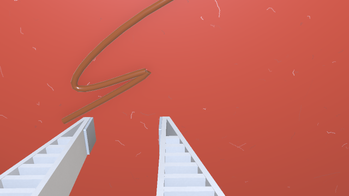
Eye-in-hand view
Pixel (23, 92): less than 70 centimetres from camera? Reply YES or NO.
YES

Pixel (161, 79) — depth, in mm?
292 millimetres

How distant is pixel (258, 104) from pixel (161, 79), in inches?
4.5 inches

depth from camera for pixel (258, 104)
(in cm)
31.0 centimetres

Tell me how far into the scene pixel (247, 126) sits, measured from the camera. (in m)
0.321 metres

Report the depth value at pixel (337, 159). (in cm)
34.8 centimetres

